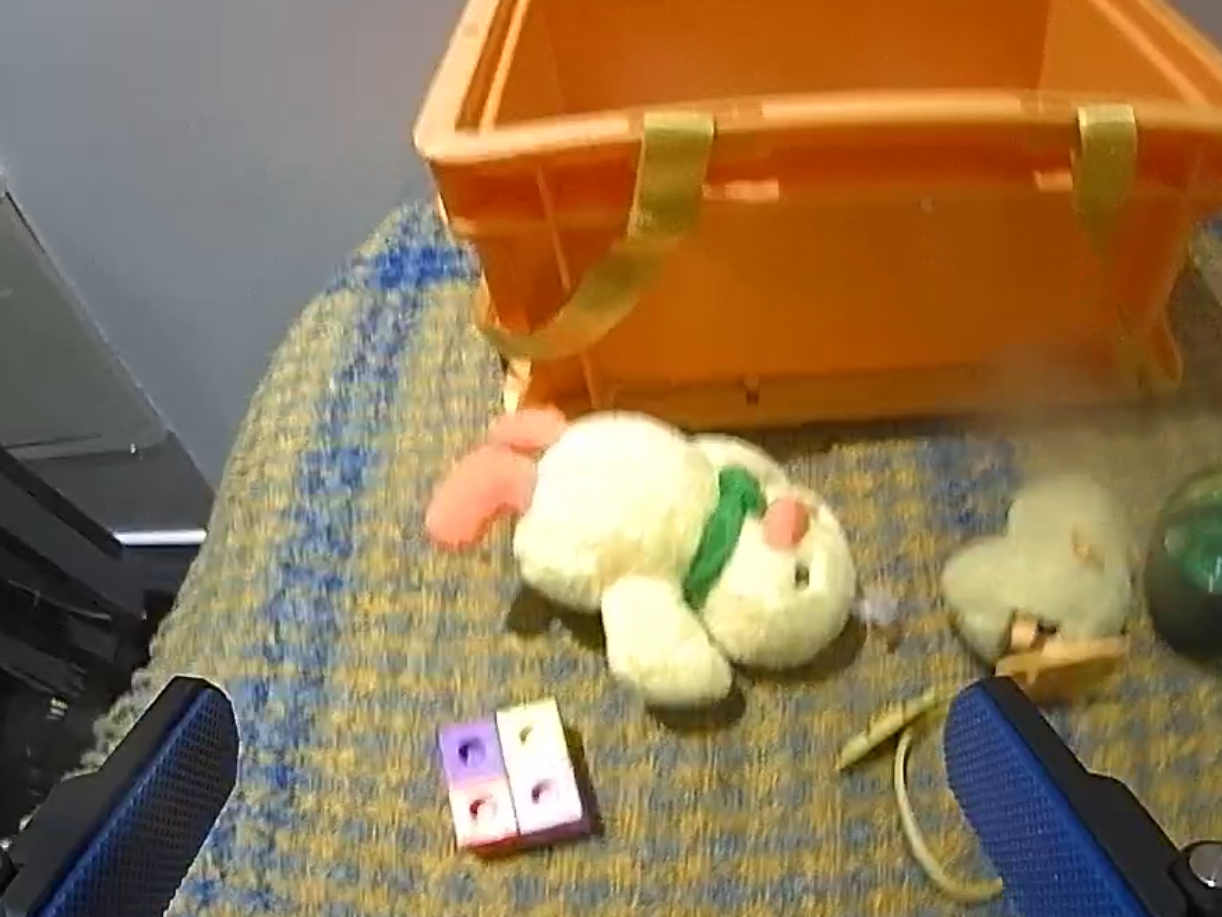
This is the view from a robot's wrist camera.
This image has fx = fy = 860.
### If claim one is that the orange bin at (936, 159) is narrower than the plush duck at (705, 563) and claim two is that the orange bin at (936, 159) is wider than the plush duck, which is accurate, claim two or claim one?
claim two

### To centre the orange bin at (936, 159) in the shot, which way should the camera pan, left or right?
right

